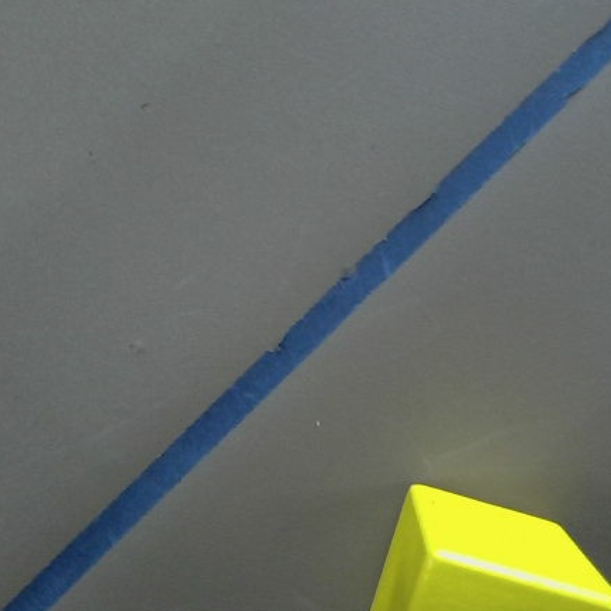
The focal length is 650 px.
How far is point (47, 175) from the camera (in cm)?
19.3
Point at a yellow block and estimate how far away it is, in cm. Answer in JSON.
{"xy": [479, 572], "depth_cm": 15.6}
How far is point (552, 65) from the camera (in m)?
0.199
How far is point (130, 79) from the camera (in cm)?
19.3
